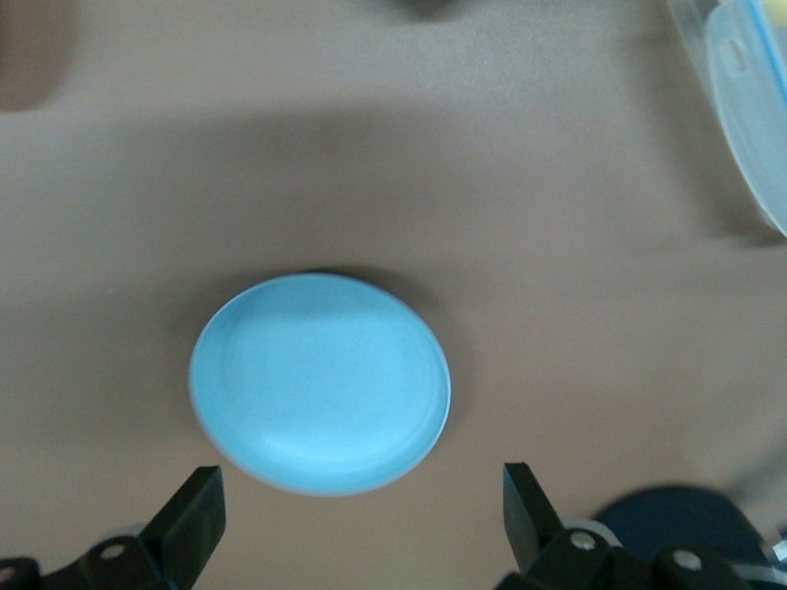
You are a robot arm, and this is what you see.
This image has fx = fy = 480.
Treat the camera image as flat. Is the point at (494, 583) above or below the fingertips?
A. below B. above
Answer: A.
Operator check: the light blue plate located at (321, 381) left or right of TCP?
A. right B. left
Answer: B.
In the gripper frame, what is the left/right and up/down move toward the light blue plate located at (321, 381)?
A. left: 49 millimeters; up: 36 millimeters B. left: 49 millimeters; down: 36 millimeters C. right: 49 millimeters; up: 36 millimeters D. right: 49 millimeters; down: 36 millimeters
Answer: B.
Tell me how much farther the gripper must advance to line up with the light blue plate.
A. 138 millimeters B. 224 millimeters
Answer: B.
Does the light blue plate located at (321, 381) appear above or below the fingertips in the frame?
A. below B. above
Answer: B.
